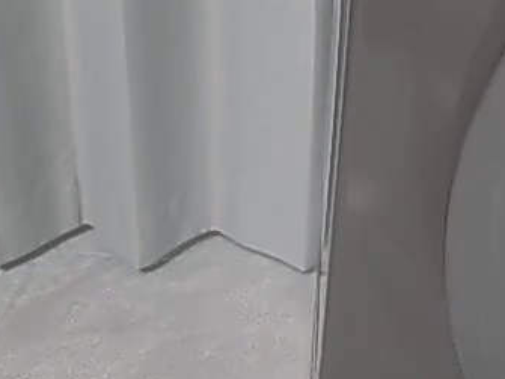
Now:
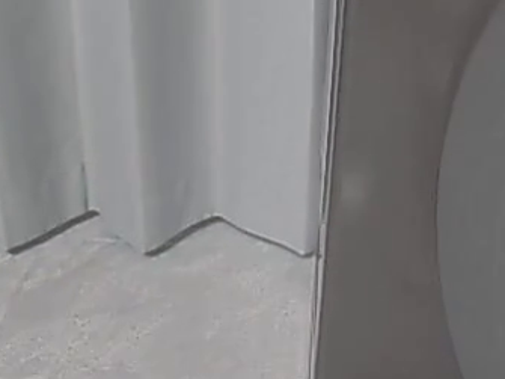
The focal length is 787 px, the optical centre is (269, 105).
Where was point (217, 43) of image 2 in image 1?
[214, 52]
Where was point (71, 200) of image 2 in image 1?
[64, 214]
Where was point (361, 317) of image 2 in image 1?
[364, 355]
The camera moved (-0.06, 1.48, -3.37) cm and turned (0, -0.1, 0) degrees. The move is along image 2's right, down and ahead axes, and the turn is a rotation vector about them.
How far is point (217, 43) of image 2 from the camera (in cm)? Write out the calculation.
Match in image 1: (214, 52)
Lens distortion: small
Corrected for the turn = (214, 52) rotated by (0, 0.1, 0) degrees = (215, 52)
Parallax in y = 52 - 43 = 9 px, too small to triangulate
Estimated depth: about 104.6 cm
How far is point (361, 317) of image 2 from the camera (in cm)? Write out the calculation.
Match in image 1: (364, 355)
Lens distortion: too large to triangulate
Estimated depth: about 49.8 cm
